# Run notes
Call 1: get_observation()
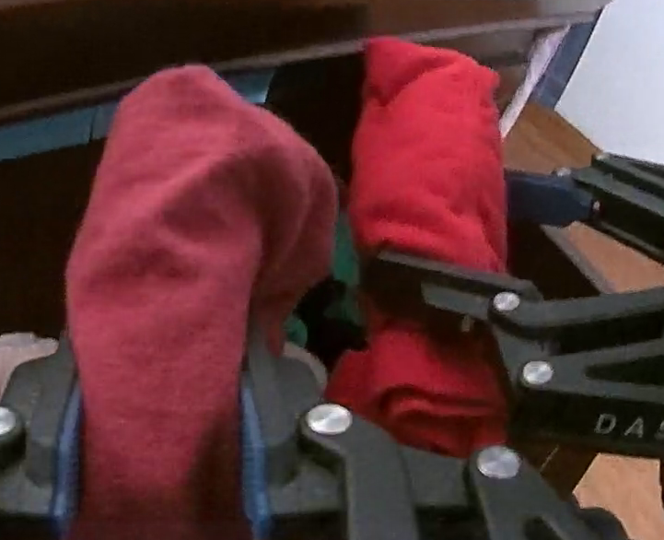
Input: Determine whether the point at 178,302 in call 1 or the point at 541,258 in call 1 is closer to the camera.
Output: The nearer to the camera, of the point at 178,302 in call 1 and the point at 541,258 in call 1, is the point at 178,302 in call 1.
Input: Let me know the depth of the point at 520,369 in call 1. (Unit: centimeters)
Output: Seen from the camera, the point at 520,369 in call 1 lies at a depth of 11.0 cm.
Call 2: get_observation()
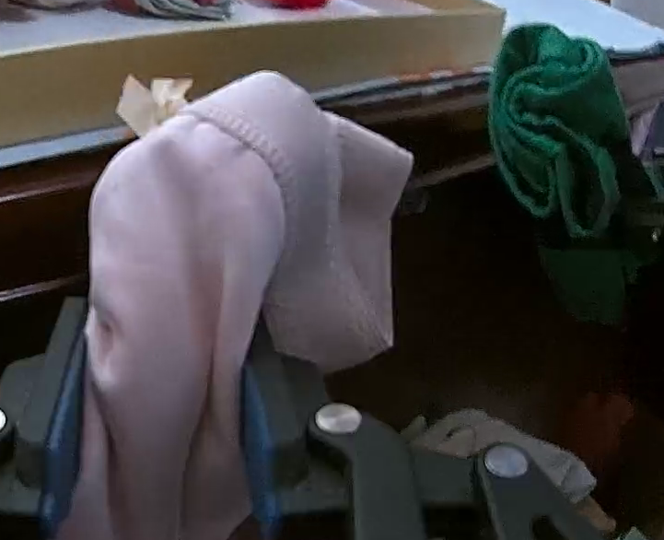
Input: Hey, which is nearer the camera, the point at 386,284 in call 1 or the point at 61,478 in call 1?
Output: When the point at 386,284 in call 1 and the point at 61,478 in call 1 are compared by distance to the camera, the closer is the point at 61,478 in call 1.
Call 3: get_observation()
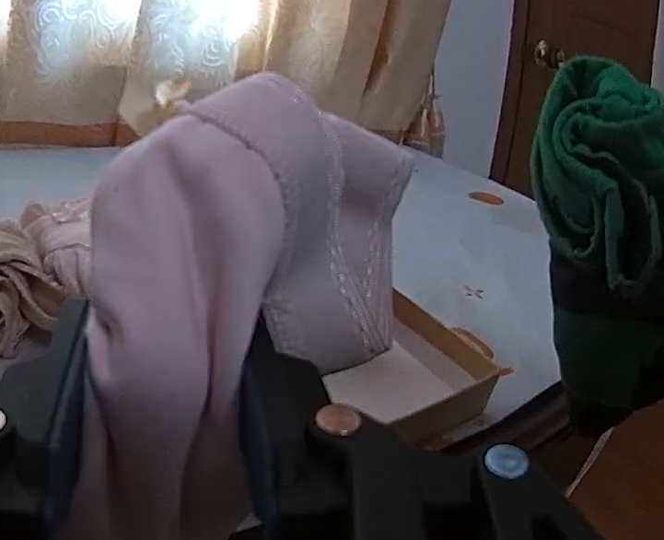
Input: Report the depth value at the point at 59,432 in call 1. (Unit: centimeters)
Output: The distance between the lens and the point at 59,432 in call 1 is 6.9 cm.
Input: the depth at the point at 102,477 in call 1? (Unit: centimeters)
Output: The point at 102,477 in call 1 is at a depth of 7.6 cm.
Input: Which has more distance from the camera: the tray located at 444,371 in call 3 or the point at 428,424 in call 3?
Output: When the point at 428,424 in call 3 and the tray located at 444,371 in call 3 are compared by camera distance, the farther is the tray located at 444,371 in call 3.
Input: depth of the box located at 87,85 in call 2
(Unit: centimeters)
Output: The box located at 87,85 in call 2 sits 15.0 cm from the camera.
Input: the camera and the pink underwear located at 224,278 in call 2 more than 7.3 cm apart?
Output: Yes
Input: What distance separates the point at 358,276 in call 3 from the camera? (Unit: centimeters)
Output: The camera is separated from the point at 358,276 in call 3 by 14.3 cm.
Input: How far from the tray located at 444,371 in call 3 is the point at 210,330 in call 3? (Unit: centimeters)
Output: A straight line from the point at 210,330 in call 3 to the tray located at 444,371 in call 3 would be 26.5 cm long.
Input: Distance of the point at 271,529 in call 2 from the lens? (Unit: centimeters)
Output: Seen from the camera, the point at 271,529 in call 2 lies at a depth of 7.3 cm.
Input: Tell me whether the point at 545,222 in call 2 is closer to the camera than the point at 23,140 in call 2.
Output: No
